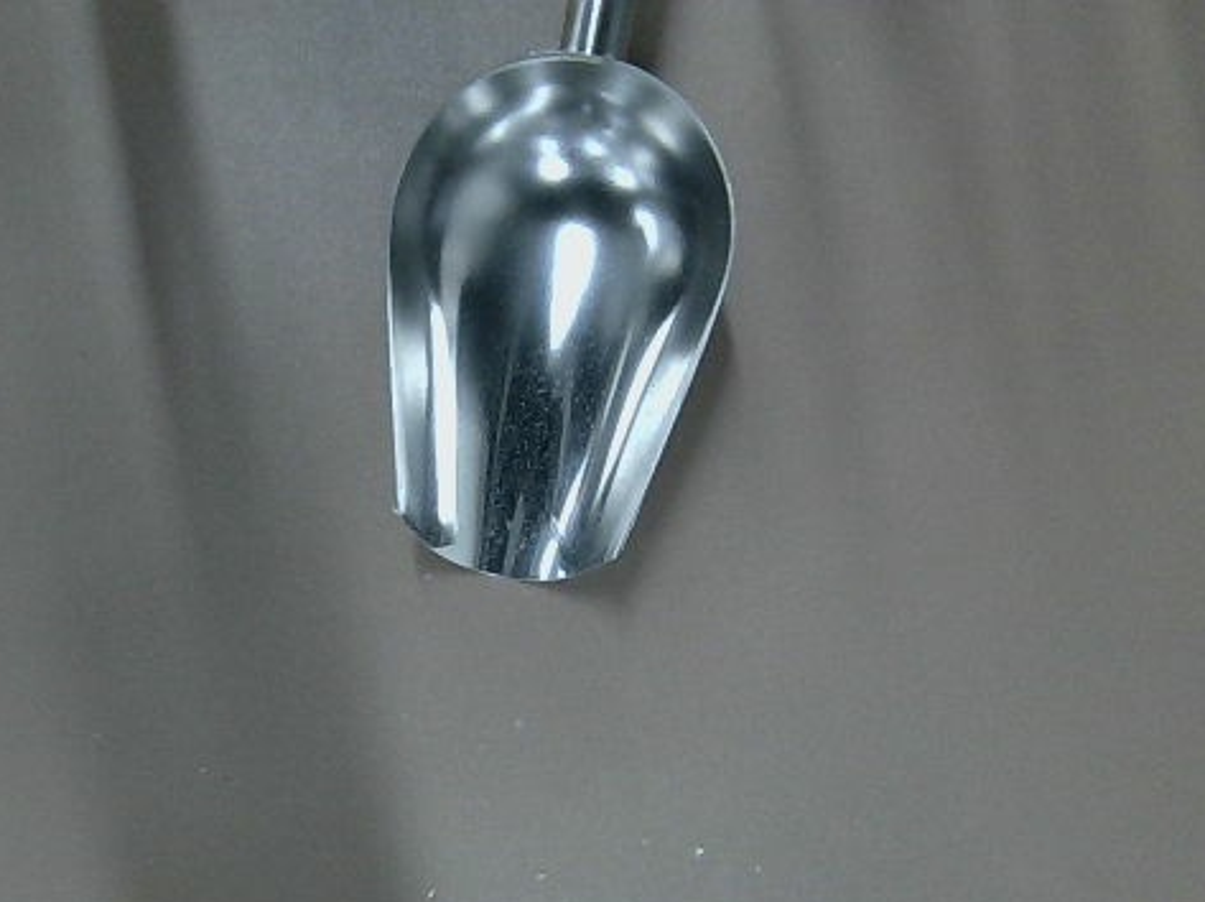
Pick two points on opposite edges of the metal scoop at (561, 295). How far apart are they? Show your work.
Real size ≈ 14.9 cm
Edge pixels: (561, 52), (561, 577)
Size in the image = 577 - 52 = 525 px
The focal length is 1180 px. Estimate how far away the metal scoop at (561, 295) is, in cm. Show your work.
Depth = focal length · real size / size in the image = 1180 · 14.9 / 525 = 33.5 cm
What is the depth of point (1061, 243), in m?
0.362
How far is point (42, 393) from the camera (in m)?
0.377
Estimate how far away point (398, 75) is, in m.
0.371
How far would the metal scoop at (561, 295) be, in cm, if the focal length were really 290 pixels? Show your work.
Depth = focal length · real size / size in the image = 290 · 14.9 / 525 = 8.2 cm
